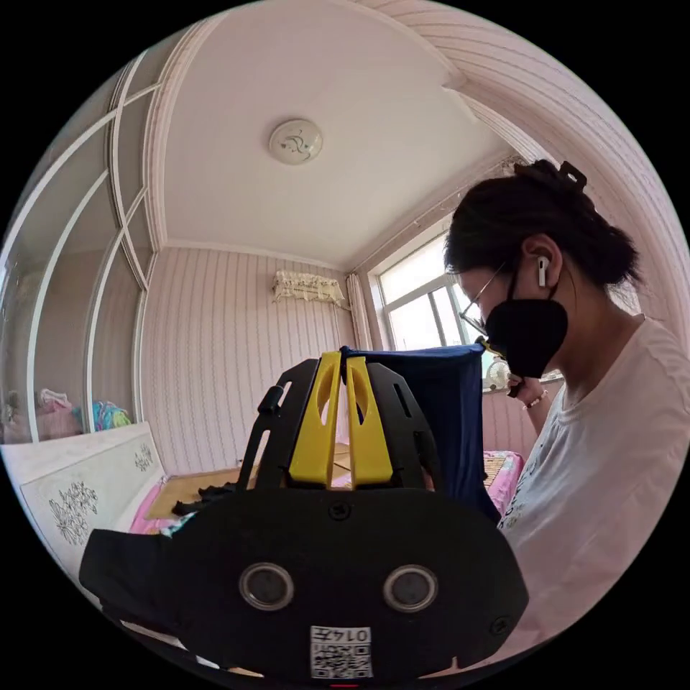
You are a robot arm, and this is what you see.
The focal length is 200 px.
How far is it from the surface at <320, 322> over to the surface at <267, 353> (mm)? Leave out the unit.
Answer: 934
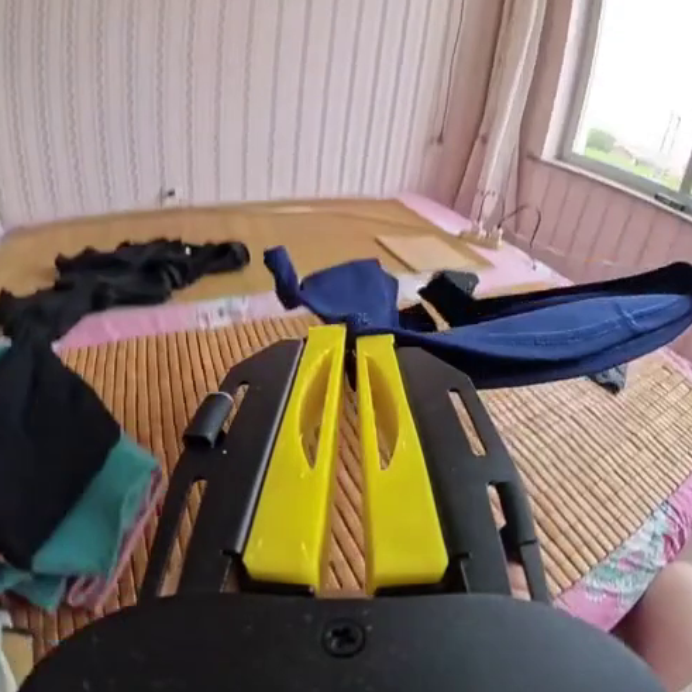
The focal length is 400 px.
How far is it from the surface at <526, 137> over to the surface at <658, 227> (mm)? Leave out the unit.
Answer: 1010
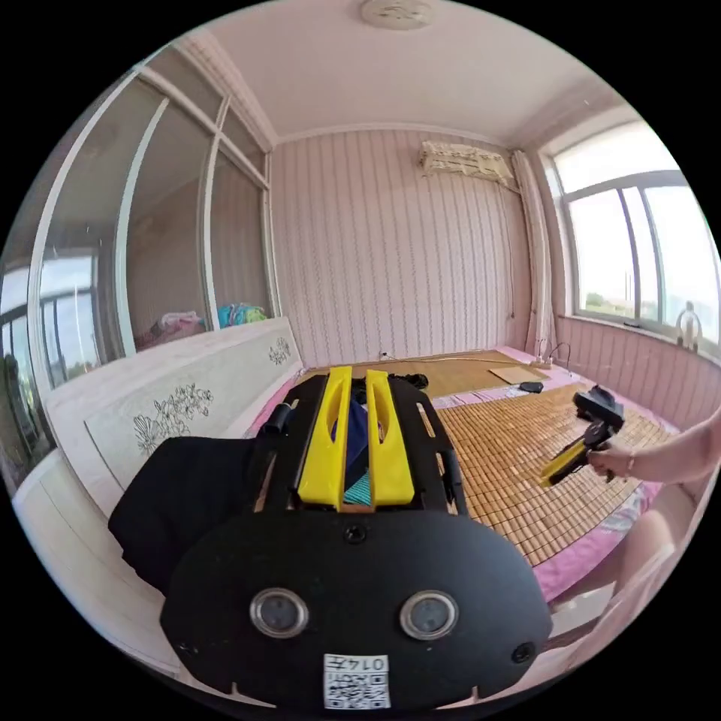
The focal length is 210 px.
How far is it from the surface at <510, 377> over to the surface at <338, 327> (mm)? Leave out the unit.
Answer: 1702
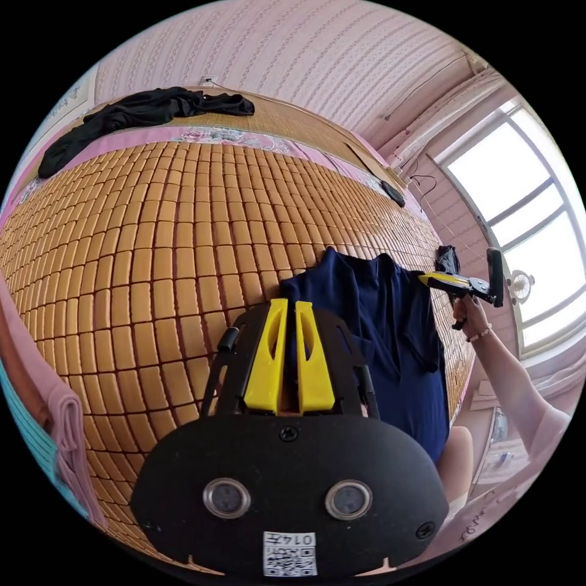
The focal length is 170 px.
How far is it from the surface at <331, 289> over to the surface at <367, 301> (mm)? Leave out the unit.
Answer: 90
